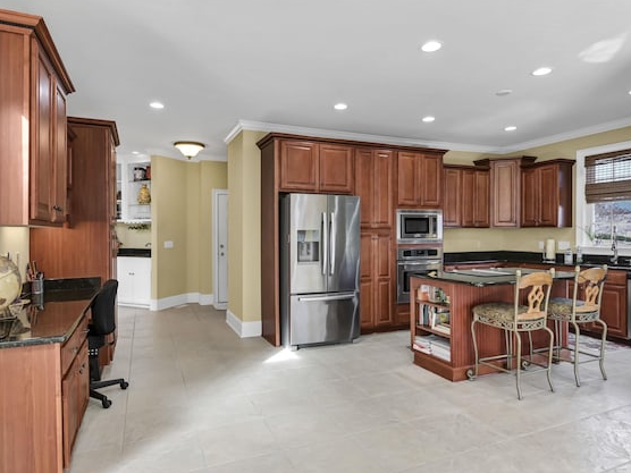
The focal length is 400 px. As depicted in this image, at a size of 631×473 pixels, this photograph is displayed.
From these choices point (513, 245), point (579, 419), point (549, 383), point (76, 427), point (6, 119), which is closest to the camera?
point (6, 119)

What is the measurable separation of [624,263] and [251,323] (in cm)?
475

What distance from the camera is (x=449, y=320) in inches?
145

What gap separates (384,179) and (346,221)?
932 mm

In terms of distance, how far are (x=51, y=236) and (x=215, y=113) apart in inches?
84.2

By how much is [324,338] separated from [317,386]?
1.18 m

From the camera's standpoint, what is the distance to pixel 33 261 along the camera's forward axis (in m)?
3.47

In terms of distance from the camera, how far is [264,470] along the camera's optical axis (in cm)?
223

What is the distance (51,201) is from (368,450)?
7.98 feet

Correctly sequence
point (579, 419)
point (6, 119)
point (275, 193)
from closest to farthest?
point (6, 119)
point (579, 419)
point (275, 193)

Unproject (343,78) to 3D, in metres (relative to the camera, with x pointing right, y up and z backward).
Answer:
(0.25, 1.43, -3.63)

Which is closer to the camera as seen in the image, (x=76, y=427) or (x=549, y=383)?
(x=76, y=427)

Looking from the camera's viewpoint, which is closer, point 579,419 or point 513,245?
point 579,419

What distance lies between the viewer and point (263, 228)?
5043mm

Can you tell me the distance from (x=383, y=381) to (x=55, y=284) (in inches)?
120

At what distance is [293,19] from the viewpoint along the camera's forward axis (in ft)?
8.59

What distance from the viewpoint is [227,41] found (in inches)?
114

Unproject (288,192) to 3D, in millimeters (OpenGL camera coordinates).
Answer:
(-319, 526, -4723)

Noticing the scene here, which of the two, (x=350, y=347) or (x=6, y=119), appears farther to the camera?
(x=350, y=347)

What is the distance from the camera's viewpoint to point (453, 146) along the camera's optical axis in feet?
21.1

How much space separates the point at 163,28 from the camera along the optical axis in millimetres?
2693

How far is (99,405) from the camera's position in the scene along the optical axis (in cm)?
304

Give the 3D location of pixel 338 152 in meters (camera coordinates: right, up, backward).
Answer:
(0.29, 1.04, -4.96)
